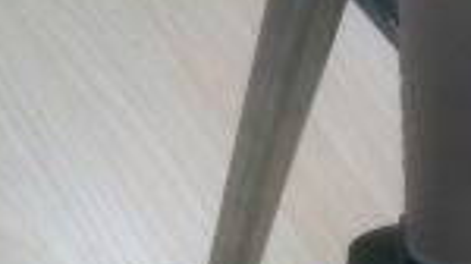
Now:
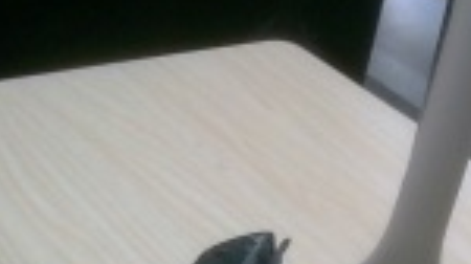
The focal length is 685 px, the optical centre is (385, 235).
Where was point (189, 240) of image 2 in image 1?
[82, 131]
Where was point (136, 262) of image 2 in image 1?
[19, 149]
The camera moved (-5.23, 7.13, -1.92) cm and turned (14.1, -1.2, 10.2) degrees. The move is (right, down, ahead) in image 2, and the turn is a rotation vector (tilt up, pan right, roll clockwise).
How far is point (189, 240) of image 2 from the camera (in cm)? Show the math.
Same point in image 1: (82, 131)
Lens distortion: small
Without the rotation = (82, 131) rotated by (-14.1, 1.2, -10.2) degrees = (100, 354)
Parallax in y = 354 − 240 = 114 px
Pixels from centre = 354 − 235 = 119 px
Depth = (focal length × move down − pixels from centre × move ahead) ÷ parallax = (685 × 7.13 − 119 × (-1.92)) ÷ 114 = (4884.05 − (-228.48)) ÷ 114 = 5112.53 ÷ 114 = 44.8 cm
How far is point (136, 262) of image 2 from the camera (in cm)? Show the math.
Same point in image 1: (19, 149)
Lens distortion: small
Without the rotation = (19, 149) rotated by (-14.1, 1.2, -10.2) degrees = (39, 383)
Parallax in y = 383 − 262 = 121 px
Pixels from centre = 383 − 235 = 148 px
Depth = (focal length × move down − pixels from centre × move ahead) ÷ parallax = (685 × 7.13 − 148 × (-1.92)) ÷ 121 = (4884.05 − (-284.16)) ÷ 121 = 5168.21 ÷ 121 = 42.7 cm
